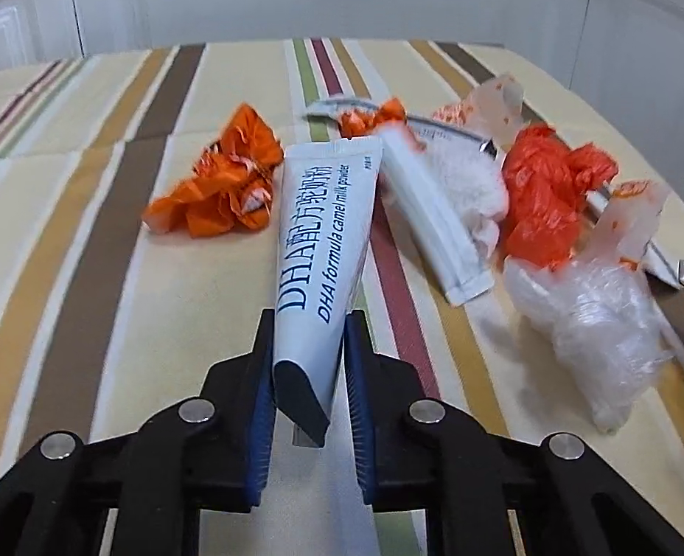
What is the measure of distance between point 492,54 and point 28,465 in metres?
0.528

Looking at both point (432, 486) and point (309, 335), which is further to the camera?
point (309, 335)

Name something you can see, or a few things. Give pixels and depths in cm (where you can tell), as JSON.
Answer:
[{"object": "white milk-powder sachet", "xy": [323, 245]}, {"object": "striped tablecloth", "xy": [4, 239], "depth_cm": 20.5}]

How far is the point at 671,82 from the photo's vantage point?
515 mm

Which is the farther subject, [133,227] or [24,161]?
[24,161]

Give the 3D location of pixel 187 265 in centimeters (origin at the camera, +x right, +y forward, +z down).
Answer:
(-7.2, 20.4, -0.5)

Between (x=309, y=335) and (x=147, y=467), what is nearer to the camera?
(x=147, y=467)

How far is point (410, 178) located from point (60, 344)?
0.577 feet

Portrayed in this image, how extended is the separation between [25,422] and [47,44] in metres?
0.535

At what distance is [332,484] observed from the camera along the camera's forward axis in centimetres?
13.9

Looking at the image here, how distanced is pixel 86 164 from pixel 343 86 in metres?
0.214

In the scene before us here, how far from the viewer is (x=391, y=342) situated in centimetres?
18.0

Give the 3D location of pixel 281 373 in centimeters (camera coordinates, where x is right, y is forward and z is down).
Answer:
(-1.3, 9.8, 2.1)

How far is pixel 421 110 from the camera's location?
327 mm

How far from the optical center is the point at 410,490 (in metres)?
0.067

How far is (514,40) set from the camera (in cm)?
69.4

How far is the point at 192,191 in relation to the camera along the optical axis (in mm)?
193

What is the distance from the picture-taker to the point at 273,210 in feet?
0.774
